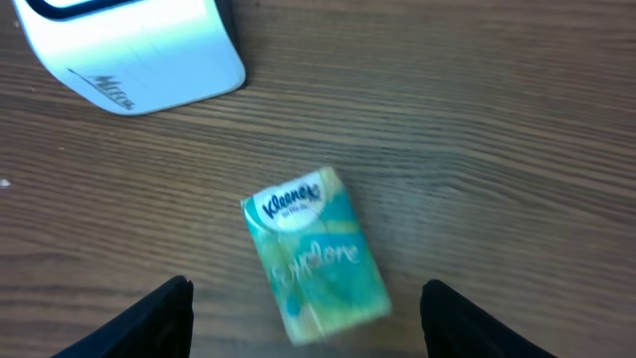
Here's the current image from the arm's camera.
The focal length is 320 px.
Say the depth of the spot at x=300, y=337. A rough figure will do. Say it as you would aloud. Fifteen centimetres.
Guess how far the spot at x=109, y=289 is from the lens. A rough figure will do. Say it as you would aloud. Nineteen centimetres.
How distant is the spot at x=47, y=143 from the spot at x=102, y=255? A rough figure will do. Say it as you would aloud. Eight centimetres.
Depth reading at the spot at x=438, y=93? A rough figure will do. Say it as you would aloud. Nineteen centimetres.
Find the distance between the spot at x=568, y=38 and the camera. A rough figure will do. Say it as you would aloud. Eighteen centimetres.
Estimate how far from the lens the spot at x=47, y=143 is. A rough figure will do. Say it as you would aloud. Twenty-one centimetres.
